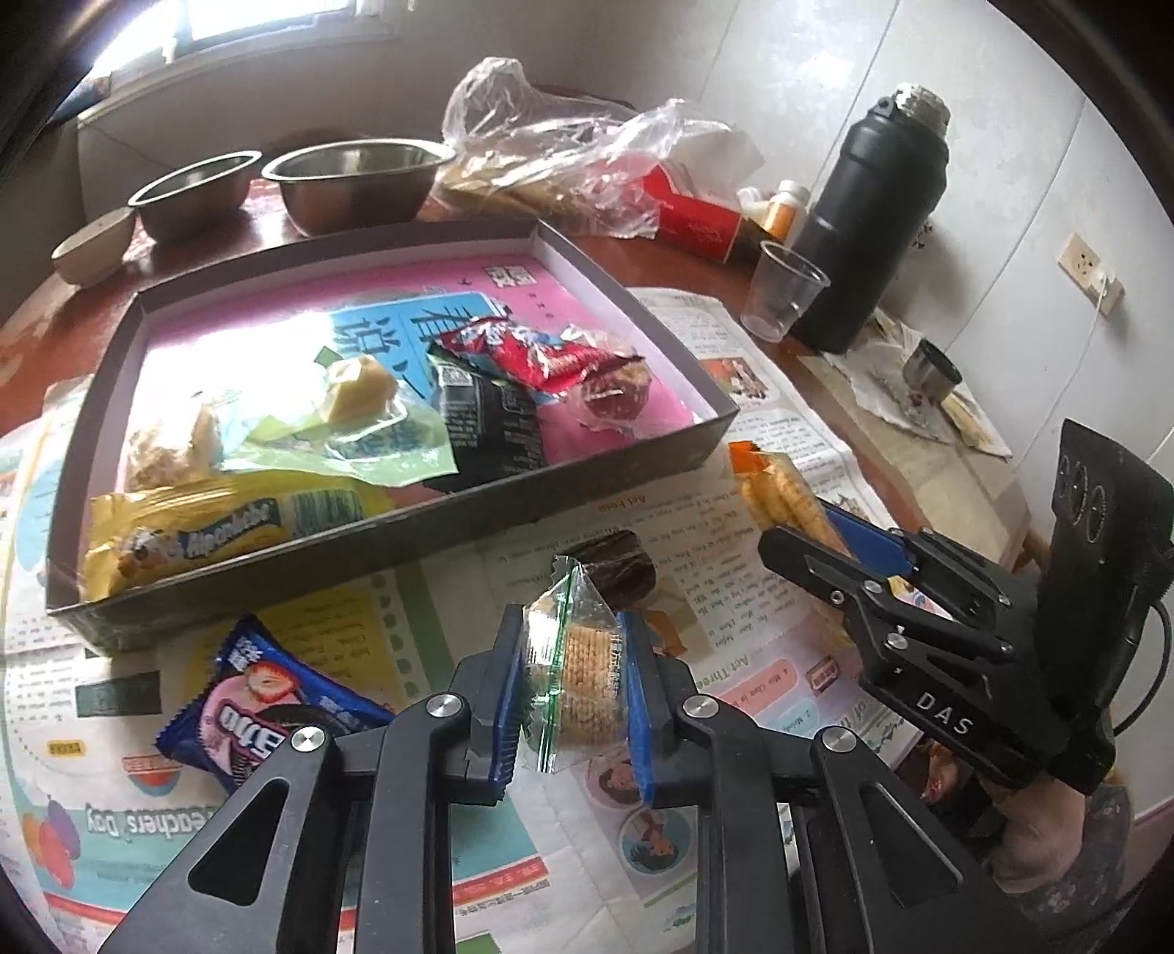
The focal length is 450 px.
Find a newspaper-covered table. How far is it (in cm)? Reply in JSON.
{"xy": [741, 367], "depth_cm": 30.7}
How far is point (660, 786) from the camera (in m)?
0.067
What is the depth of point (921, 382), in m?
0.390
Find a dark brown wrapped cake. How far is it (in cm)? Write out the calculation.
Position in the image: (613, 561)
Edge pixels: (592, 538), (646, 596)
Span in the image = √((646 − 592)² + (596 − 538)²) = 79 px
Physical span ≈ 2.9 cm
Distance from the camera = focal length × physical span / span in the image = 450 × 2.9 / 79 = 16.5 cm
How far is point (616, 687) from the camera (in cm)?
10.3
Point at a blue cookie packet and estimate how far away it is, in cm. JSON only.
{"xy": [268, 708], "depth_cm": 9.6}
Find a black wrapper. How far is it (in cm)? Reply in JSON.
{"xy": [488, 422], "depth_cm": 16.9}
